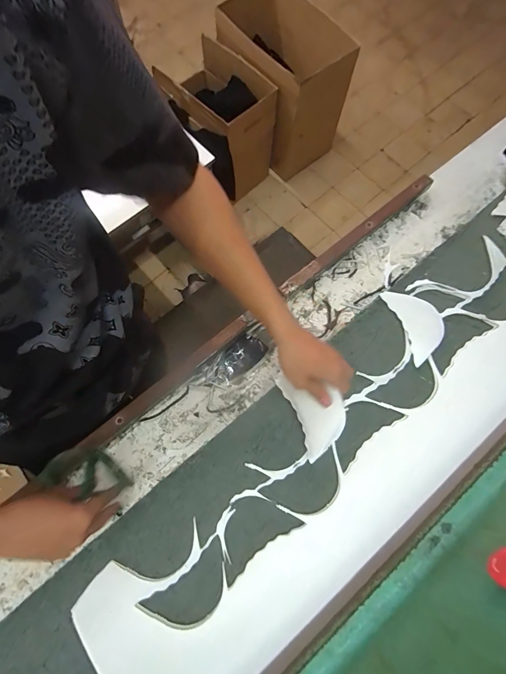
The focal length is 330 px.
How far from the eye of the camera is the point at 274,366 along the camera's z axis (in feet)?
1.901

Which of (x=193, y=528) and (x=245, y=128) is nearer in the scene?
(x=193, y=528)

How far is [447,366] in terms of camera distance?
56.1cm

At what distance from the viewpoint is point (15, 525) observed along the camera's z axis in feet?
1.036

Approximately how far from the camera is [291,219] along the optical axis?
1.944 metres

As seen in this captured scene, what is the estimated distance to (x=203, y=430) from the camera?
539 millimetres

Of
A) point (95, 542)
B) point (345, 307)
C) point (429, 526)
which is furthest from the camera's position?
point (345, 307)

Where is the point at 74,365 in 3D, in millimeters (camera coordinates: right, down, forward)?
(-218, 37, 392)

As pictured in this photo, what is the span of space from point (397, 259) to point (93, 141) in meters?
0.559

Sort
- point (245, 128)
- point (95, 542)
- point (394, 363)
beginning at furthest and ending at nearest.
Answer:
point (245, 128), point (394, 363), point (95, 542)

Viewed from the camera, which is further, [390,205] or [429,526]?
[390,205]

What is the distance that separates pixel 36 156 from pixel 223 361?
15.83 inches

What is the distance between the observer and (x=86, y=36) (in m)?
0.196

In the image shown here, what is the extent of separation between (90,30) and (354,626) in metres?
0.569

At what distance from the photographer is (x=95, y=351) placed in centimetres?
40.8

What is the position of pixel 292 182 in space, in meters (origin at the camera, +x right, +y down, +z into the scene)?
(0.218, -0.884, 2.015)

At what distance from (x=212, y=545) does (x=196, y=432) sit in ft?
0.556

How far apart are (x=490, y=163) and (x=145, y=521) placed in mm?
943

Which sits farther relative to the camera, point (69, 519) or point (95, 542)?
point (95, 542)

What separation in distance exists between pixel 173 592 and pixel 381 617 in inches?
10.88

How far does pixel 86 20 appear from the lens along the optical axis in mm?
192

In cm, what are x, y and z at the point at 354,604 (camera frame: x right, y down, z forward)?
(12.0, 32.3, 37.7)

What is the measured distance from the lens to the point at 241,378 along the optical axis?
569mm
